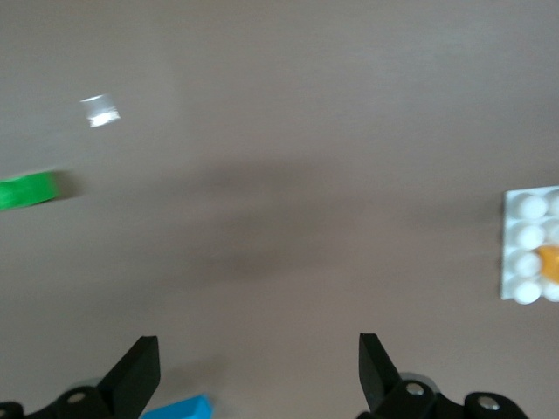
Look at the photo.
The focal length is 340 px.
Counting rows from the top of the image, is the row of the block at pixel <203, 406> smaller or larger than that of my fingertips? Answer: larger
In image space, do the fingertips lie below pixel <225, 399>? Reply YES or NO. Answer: NO
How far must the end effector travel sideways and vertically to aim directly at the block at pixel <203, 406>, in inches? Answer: left 3.8 in, then down 8.6 in
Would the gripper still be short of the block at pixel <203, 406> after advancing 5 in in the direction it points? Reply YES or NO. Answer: YES
